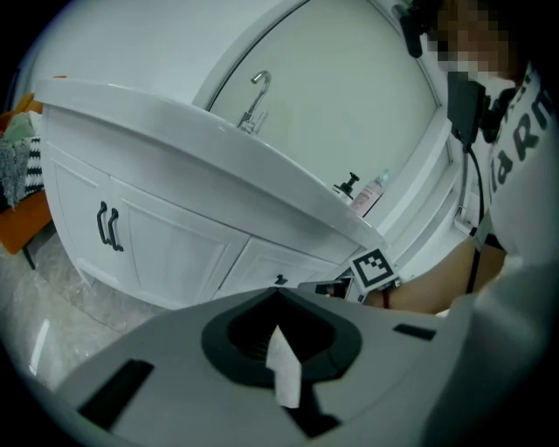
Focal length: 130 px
Check whether the distance from the camera to the spot at pixel (341, 253) is below 0.2 meters. (Y/N)
Answer:
N
Check whether the distance from the camera to the spot at pixel (341, 119) is below 0.3 meters. (Y/N)
Answer:
N
Check whether the distance from the camera to the spot at pixel (228, 232) is below 0.3 meters. (Y/N)
Answer:
Y
Check whether the distance from the camera to the spot at pixel (341, 202) is below 0.4 meters. (Y/N)
Answer:
Y
Check whether the distance from the camera to the spot at pixel (314, 104) is below 0.29 meters. (Y/N)
Answer:
N
